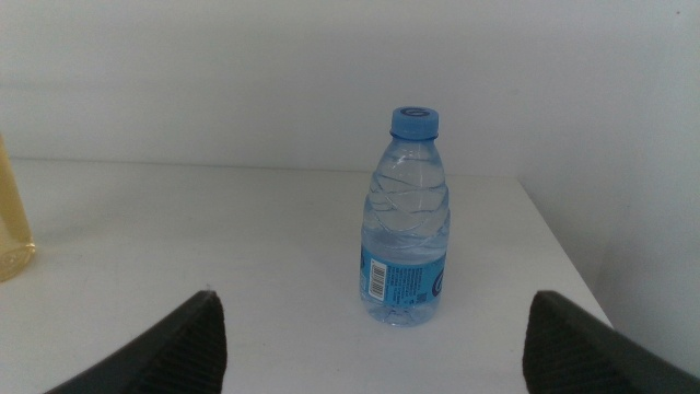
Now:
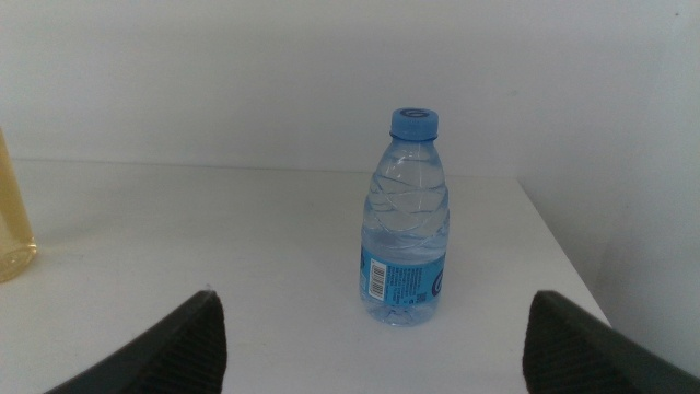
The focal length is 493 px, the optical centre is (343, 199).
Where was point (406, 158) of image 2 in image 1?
[406, 157]
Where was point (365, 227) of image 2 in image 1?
[365, 226]
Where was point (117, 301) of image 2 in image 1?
[116, 301]
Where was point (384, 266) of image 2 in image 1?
[384, 266]
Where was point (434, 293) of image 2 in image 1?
[435, 294]
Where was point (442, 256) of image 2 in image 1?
[442, 256]
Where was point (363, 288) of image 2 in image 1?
[363, 288]
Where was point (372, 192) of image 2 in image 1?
[372, 191]
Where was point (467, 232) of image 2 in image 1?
[467, 232]
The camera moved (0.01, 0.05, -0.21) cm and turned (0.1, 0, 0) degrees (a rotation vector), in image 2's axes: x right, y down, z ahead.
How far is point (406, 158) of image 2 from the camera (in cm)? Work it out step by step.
Same point in image 1: (406, 157)
Lens distortion: small
Corrected for the turn = (406, 157) rotated by (-0.1, 0, 0) degrees = (406, 158)
Parallax in x = 406 - 406 = 0 px, too small to triangulate
Depth by eye ≈ 34.0 cm
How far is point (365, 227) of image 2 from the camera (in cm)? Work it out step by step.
Same point in image 1: (365, 226)
Lens distortion: small
Corrected for the turn = (365, 226) rotated by (-0.1, 0, 0) degrees = (365, 227)
Parallax in x = 365 - 365 = 0 px, too small to triangulate
Depth by eye ≈ 37.1 cm
